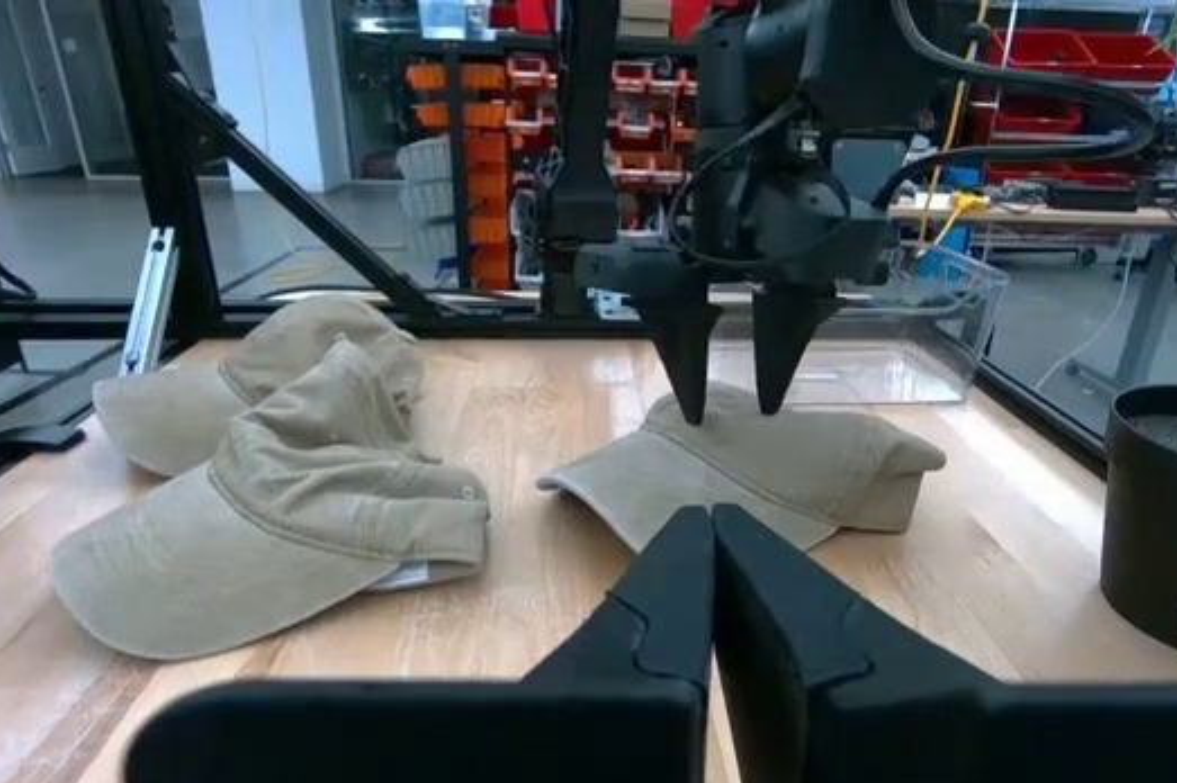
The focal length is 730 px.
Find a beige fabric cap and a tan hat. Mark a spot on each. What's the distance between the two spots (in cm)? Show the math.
Beige fabric cap: pixel (167, 408), depth: about 45.9 cm
Tan hat: pixel (818, 469), depth: about 39.5 cm
Difference in the image plane: about 39.6 cm
Depth difference = 45.9 - 39.5 = 6.4 cm
Total distance = sqrt(difference in the image plane^2 + depth difference^2) = sqrt(39.6^2 + 6.4^2) = 40.1 cm
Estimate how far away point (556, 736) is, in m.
0.035
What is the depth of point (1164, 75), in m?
3.475
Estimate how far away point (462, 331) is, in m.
0.733
